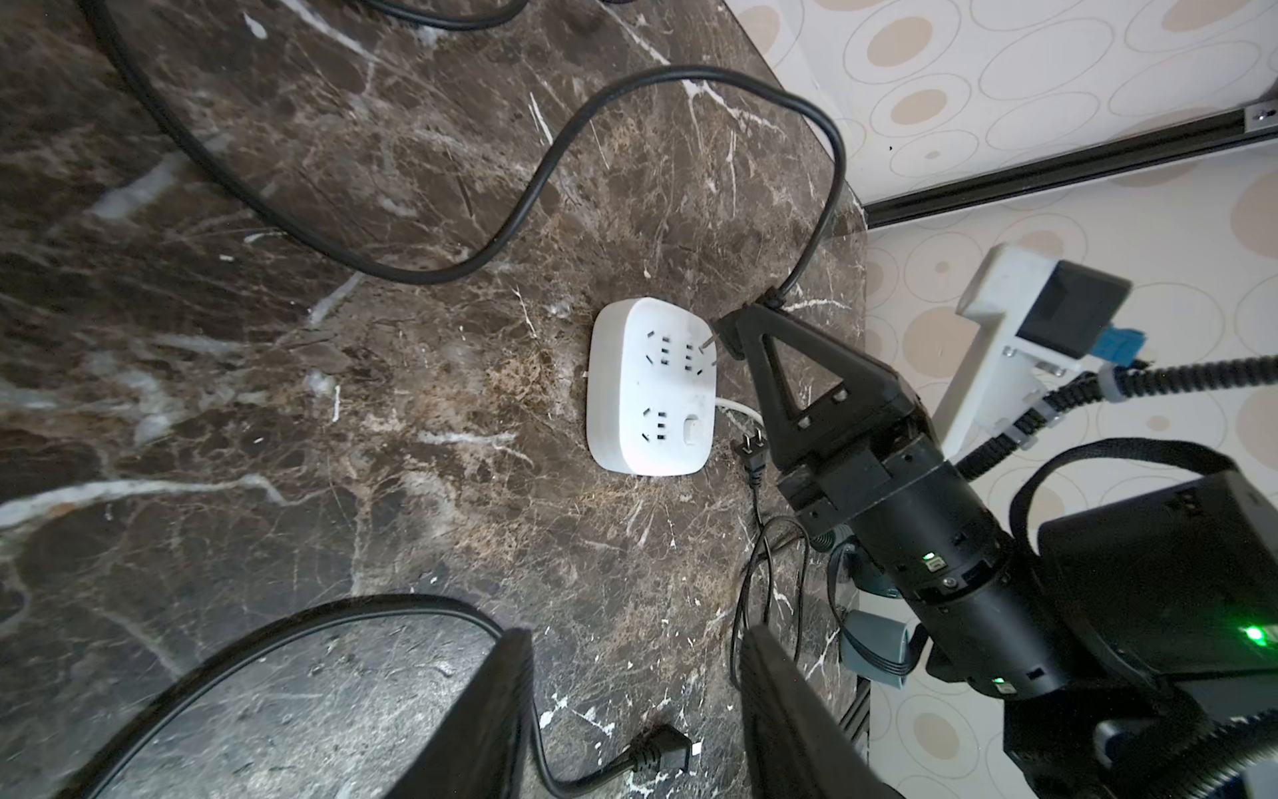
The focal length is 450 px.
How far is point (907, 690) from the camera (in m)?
0.700
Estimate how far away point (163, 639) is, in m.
0.132
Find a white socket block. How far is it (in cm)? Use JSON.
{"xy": [649, 389], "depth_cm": 25.7}
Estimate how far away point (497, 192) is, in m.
0.216
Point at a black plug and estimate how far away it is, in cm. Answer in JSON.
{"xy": [663, 753], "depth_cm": 29.0}
